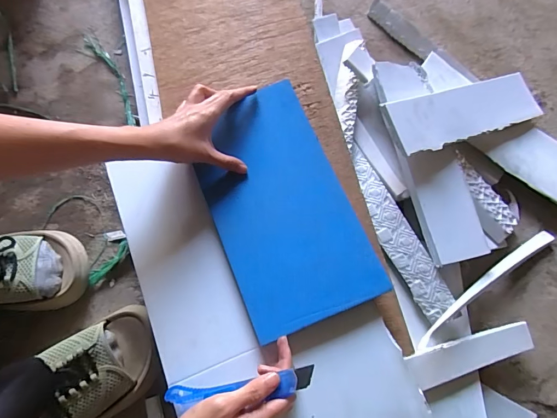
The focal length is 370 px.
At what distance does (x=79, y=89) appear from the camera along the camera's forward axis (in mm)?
604

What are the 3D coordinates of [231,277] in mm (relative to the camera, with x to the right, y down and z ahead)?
(-53, 77, 418)

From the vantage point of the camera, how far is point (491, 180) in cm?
53.2

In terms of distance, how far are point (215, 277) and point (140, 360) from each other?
0.149 m

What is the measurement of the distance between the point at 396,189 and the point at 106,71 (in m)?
0.495

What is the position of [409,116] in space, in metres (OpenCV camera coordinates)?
(0.169, -0.119, 0.477)

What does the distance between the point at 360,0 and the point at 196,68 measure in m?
0.346

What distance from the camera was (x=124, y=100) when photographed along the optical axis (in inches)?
23.41

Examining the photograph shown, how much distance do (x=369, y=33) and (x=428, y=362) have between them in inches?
20.68

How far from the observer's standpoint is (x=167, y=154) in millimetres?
397

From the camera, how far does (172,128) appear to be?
0.396 meters

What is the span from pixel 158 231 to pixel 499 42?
25.06 inches

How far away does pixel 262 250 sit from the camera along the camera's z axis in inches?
16.51

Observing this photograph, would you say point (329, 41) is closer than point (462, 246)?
No

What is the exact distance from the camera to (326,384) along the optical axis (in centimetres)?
38.0

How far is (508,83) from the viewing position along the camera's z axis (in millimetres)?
559

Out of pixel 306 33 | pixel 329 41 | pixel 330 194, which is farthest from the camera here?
pixel 329 41

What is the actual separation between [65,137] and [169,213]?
134mm

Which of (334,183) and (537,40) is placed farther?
(537,40)

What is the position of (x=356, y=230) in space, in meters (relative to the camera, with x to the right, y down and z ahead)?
(0.087, 0.024, 0.413)

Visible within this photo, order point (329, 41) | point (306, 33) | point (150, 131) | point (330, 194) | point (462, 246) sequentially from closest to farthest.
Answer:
point (150, 131)
point (330, 194)
point (462, 246)
point (306, 33)
point (329, 41)

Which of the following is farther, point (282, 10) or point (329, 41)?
point (329, 41)

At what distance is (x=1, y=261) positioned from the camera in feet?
1.483
